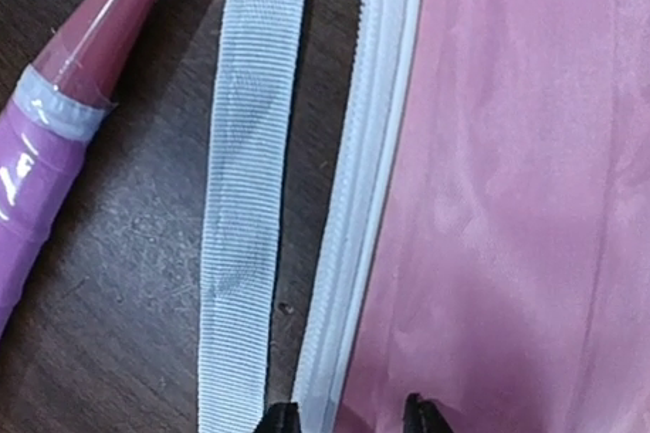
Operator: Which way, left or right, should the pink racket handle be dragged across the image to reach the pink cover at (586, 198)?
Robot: Right.
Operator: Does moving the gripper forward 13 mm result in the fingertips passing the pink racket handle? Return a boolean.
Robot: False
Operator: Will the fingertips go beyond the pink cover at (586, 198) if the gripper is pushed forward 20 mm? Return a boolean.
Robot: False
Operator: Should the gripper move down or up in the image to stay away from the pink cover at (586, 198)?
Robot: Down.
